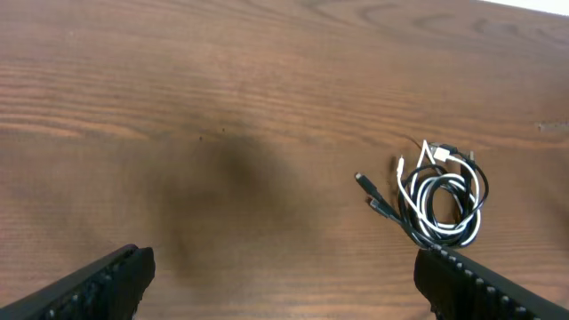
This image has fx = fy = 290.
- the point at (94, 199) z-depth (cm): 25.4
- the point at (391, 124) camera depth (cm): 37.4
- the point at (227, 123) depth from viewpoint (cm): 32.0
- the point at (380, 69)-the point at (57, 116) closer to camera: point at (57, 116)
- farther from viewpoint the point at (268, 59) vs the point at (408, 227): point at (268, 59)
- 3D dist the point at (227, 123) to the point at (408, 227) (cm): 22.3
